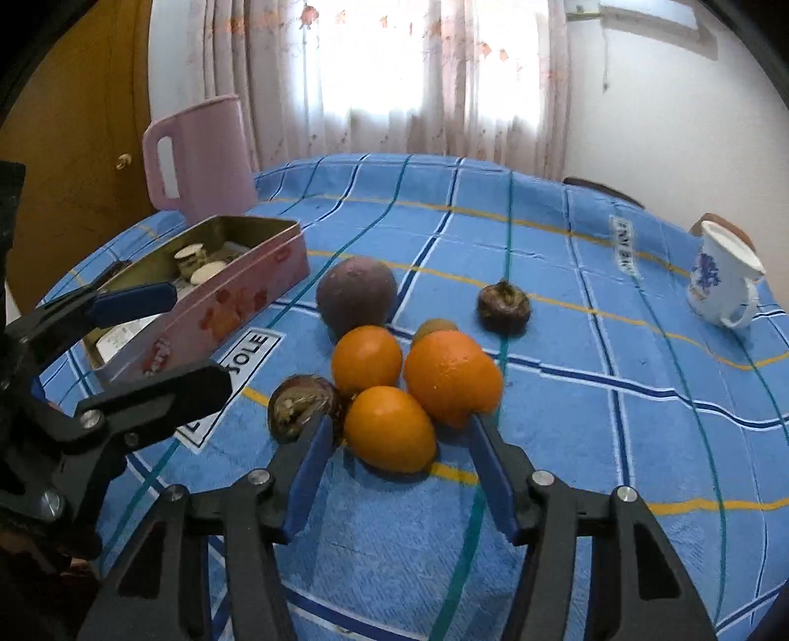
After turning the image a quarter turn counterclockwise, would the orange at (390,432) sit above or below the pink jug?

Above.

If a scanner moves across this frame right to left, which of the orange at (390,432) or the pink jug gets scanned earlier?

The orange.

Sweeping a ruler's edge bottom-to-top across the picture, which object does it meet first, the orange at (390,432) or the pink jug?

The orange.

